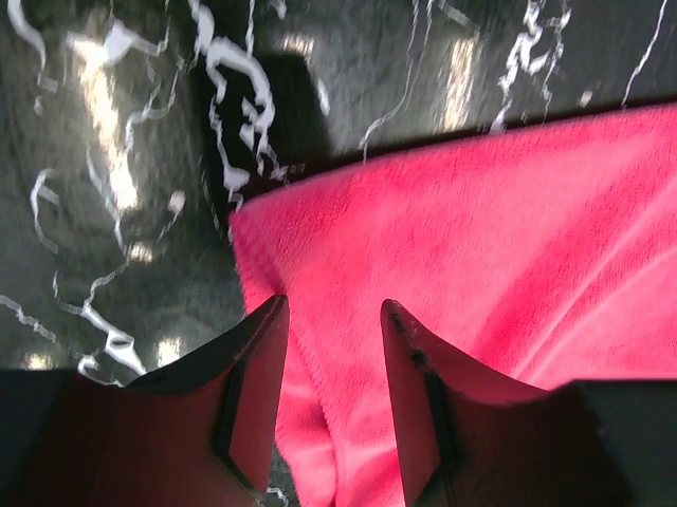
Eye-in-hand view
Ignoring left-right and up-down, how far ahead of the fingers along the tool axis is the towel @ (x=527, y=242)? ~0.039 m.
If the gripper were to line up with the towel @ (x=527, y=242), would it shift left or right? Right.
